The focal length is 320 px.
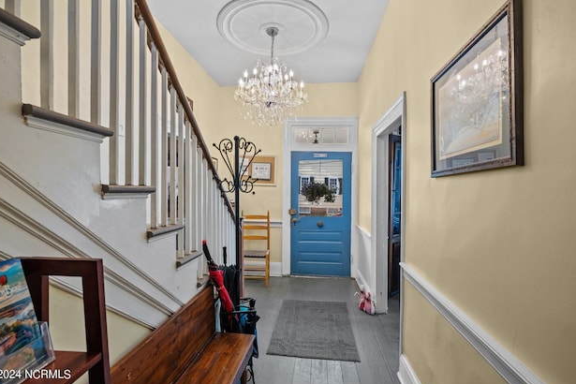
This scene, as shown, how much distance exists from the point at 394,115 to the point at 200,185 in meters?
1.72

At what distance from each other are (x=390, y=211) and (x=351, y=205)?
45.6 inches

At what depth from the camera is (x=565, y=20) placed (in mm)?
857

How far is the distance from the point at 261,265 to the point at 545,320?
4130 millimetres

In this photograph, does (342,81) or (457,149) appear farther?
(342,81)

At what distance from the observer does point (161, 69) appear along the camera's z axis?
1.58m

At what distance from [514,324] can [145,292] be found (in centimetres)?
140

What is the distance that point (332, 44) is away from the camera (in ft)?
11.7

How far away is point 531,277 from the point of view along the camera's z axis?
3.20 ft

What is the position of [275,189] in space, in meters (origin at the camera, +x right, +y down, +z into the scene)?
(-0.19, -0.04, 4.93)

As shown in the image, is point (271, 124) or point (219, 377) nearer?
point (219, 377)

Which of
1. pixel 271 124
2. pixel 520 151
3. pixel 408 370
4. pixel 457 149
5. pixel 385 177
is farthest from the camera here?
pixel 271 124

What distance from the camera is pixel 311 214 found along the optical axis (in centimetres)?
488

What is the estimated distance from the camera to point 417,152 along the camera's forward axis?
6.81ft

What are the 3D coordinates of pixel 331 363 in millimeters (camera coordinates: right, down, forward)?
(336, 1342, 2463)

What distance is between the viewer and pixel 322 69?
4.30 meters

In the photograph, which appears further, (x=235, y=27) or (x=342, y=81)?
(x=342, y=81)

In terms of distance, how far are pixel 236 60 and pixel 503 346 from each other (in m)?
3.92

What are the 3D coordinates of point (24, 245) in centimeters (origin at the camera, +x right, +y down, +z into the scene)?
(-71, 14, 84)

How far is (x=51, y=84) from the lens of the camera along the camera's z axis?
36.8 inches

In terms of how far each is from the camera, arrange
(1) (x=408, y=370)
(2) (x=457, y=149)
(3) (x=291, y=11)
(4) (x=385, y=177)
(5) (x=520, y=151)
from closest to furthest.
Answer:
1. (5) (x=520, y=151)
2. (2) (x=457, y=149)
3. (1) (x=408, y=370)
4. (3) (x=291, y=11)
5. (4) (x=385, y=177)

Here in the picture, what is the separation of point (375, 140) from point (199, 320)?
2.62m

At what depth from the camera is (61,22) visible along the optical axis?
5.97 feet
